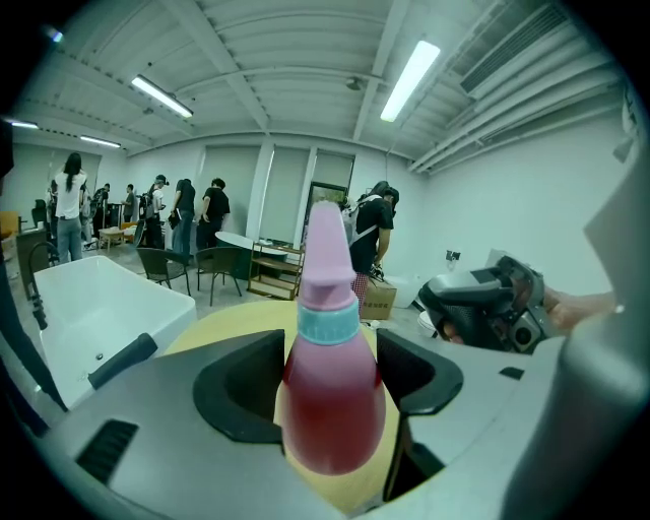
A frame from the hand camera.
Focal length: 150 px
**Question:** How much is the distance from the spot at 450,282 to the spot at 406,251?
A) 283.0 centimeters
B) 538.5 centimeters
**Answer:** A

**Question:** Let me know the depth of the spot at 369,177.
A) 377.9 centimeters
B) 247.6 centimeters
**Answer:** B

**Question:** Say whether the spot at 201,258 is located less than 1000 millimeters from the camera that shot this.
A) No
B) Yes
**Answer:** A

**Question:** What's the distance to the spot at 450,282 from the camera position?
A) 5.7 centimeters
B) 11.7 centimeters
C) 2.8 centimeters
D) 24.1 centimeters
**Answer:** B

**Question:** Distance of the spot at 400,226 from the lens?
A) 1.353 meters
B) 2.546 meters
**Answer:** B

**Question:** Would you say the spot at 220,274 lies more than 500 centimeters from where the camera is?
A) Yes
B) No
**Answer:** B

